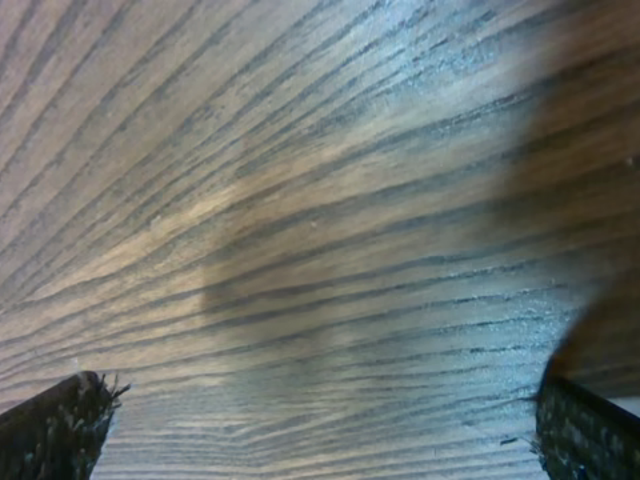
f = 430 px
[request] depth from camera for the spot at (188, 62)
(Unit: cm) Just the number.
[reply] 9.9
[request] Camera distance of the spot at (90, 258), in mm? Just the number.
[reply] 144
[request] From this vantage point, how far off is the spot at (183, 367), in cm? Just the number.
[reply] 14.9
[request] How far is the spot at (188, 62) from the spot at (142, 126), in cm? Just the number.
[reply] 2.4
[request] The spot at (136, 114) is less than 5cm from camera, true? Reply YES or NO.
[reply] NO
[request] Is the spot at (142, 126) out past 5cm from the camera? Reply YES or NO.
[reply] YES
